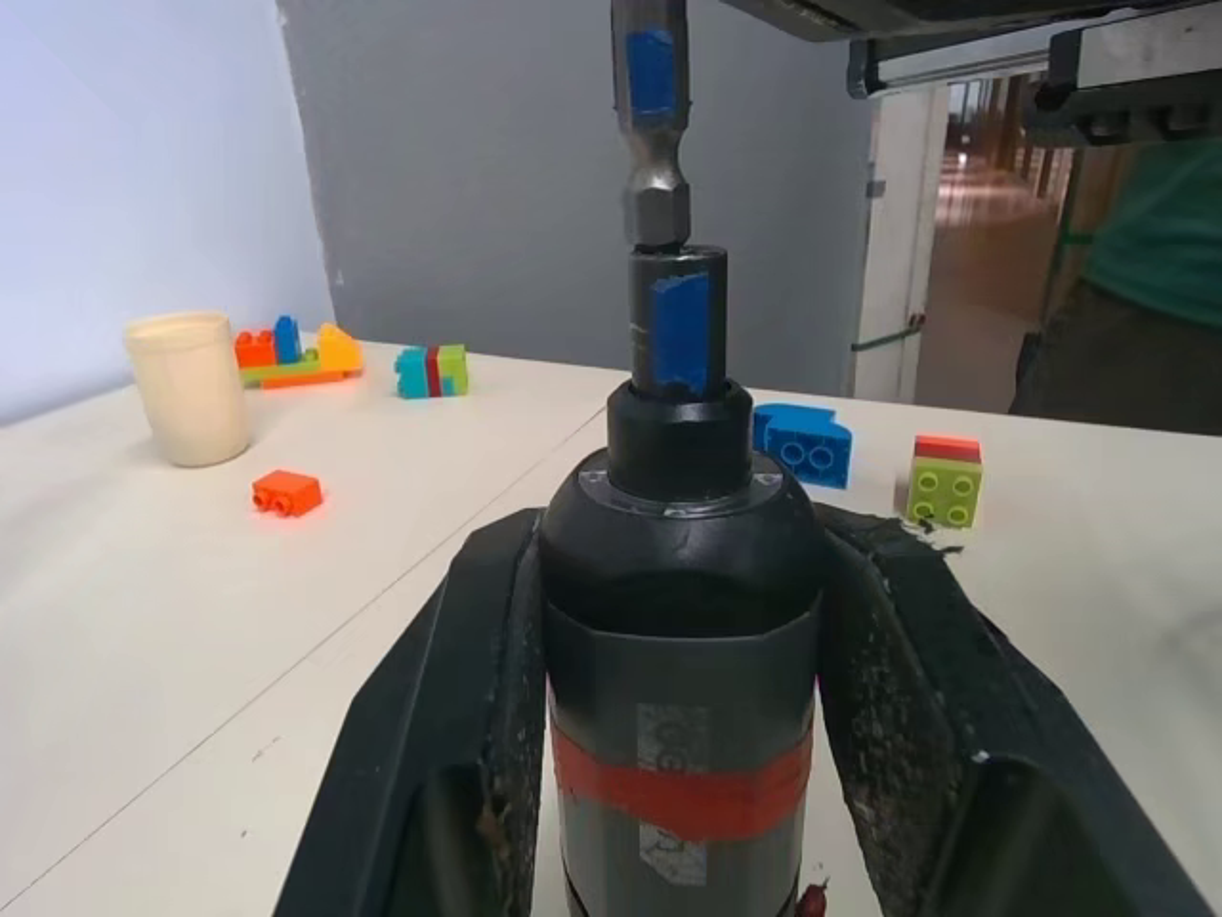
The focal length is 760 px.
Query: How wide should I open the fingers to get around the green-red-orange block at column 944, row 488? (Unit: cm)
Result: 3.1 cm
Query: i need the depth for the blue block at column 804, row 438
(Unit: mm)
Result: 408 mm
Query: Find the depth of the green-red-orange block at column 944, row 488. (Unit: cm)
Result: 36.3 cm
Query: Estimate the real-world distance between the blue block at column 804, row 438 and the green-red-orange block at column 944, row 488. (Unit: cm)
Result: 7.7 cm
